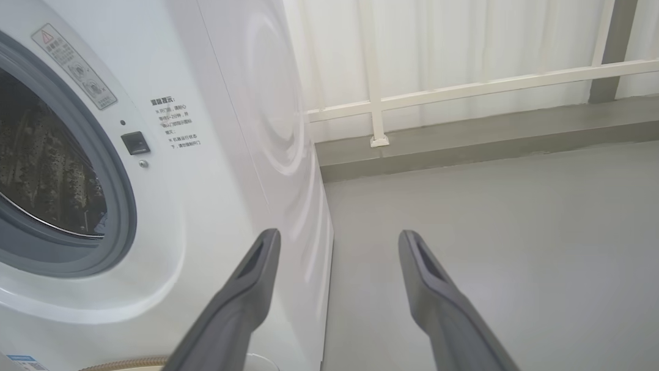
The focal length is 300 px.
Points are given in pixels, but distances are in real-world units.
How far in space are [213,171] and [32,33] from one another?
0.643 feet

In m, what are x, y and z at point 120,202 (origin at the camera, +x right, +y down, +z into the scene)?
(-0.240, 0.019, 0.341)

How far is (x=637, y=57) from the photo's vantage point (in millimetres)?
1054

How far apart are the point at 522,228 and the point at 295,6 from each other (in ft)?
3.323

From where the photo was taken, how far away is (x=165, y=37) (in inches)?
9.69

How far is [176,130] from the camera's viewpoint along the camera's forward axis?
0.280m

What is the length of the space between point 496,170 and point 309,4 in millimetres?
865

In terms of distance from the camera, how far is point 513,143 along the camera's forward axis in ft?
3.476

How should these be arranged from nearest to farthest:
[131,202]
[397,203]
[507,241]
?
[131,202] → [507,241] → [397,203]

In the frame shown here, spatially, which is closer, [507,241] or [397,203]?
[507,241]

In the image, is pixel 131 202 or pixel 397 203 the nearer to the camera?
pixel 131 202

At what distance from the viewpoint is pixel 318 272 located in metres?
0.594

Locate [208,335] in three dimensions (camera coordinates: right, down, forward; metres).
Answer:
(-0.027, 0.033, 0.063)

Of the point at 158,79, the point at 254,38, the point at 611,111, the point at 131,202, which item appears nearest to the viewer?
the point at 158,79

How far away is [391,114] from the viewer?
4.313 ft

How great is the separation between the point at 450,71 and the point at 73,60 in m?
1.156

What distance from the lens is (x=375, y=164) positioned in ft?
3.760

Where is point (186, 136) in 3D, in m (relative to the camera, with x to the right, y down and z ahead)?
(-0.132, -0.045, 0.282)

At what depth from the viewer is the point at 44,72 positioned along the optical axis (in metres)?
0.282

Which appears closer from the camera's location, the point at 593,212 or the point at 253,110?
the point at 253,110

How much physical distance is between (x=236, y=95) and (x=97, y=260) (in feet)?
0.972

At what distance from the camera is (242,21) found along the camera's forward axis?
0.372 meters

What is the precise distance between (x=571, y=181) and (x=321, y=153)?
34.05 inches
